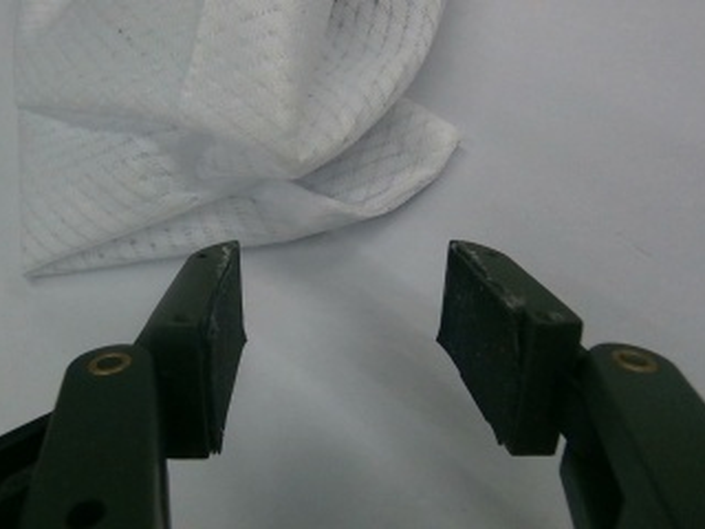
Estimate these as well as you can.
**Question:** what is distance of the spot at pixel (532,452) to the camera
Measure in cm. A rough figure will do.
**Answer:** About 8 cm

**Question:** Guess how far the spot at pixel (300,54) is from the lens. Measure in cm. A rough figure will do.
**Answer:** About 12 cm

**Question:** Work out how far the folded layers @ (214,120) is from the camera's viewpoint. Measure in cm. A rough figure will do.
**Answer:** About 11 cm

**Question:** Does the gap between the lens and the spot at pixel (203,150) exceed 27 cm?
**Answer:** No

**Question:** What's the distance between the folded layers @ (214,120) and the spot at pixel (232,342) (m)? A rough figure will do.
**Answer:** About 0.06 m

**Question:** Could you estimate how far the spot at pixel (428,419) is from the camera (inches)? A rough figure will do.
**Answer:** About 5 in

